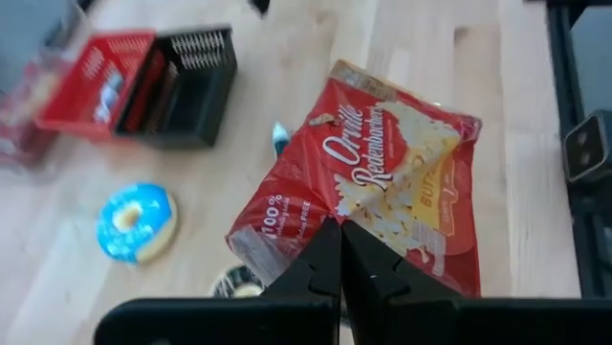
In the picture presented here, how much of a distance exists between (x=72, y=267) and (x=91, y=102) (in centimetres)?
22.8

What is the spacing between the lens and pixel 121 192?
324mm

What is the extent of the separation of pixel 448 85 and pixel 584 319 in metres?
0.33

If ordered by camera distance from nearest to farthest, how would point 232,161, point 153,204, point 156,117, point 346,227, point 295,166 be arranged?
1. point 346,227
2. point 295,166
3. point 153,204
4. point 232,161
5. point 156,117

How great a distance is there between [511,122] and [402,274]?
0.29 meters

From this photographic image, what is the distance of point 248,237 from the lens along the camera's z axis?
0.361 ft

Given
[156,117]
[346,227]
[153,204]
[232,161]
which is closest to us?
[346,227]

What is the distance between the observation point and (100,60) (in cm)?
43.8

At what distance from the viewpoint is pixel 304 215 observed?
0.11 meters

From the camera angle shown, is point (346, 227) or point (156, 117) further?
point (156, 117)

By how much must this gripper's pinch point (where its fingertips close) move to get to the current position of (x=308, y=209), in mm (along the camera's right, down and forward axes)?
(-10, -7, 2)

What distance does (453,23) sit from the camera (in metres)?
0.36

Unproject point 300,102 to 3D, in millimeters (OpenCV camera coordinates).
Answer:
(-9, -85, 359)

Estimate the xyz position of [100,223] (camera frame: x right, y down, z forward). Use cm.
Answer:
(-21.1, 4.9, 31.1)

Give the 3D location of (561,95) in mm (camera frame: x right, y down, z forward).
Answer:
(243, -77, 294)

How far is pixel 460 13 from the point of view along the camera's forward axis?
1.189 ft

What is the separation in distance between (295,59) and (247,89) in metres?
0.07

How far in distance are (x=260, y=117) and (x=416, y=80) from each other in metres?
0.18

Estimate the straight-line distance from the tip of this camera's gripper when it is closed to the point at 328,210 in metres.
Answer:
0.008

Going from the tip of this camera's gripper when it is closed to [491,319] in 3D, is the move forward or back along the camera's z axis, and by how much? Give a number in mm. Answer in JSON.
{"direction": "back", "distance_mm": 75}

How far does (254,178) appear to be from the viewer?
329 mm

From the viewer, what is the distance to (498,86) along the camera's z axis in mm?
312

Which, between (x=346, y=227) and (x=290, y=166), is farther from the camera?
(x=290, y=166)

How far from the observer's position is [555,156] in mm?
271

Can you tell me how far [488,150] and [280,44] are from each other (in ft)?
0.92

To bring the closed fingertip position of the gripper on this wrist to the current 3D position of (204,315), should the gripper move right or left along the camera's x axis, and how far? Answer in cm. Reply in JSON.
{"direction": "left", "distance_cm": 2.2}

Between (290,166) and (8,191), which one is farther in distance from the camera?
(8,191)
